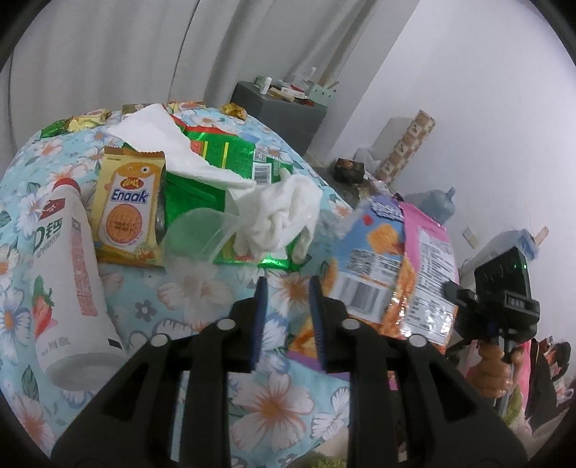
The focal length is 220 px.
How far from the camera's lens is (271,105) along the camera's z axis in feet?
3.363

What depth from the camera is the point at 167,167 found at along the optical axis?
17.7 centimetres

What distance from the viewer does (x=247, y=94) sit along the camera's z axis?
1.039m

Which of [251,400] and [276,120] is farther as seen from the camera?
[276,120]

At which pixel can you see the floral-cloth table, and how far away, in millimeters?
(273,400), 127 millimeters

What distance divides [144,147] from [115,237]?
3.41 inches

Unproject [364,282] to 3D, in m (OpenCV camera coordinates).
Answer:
(0.058, 0.041, 0.162)

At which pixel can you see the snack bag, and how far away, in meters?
[389,273], 0.164 meters

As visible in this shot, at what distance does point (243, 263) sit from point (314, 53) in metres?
1.598

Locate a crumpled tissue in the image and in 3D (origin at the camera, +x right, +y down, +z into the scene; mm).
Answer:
(277, 215), at (-9, -10, 168)

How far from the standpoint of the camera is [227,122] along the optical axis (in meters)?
0.387

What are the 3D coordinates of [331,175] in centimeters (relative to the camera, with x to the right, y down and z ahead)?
(30.2, -38.6, 154.9)

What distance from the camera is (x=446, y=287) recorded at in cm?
15.9

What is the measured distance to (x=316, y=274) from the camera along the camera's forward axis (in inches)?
9.23

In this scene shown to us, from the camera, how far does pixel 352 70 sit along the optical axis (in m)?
1.198

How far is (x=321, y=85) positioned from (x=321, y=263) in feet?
4.809

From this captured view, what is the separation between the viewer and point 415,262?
0.567ft

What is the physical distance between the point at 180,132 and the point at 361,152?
172.9 cm

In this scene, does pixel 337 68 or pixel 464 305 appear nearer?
pixel 464 305

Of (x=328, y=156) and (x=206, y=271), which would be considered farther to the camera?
(x=328, y=156)
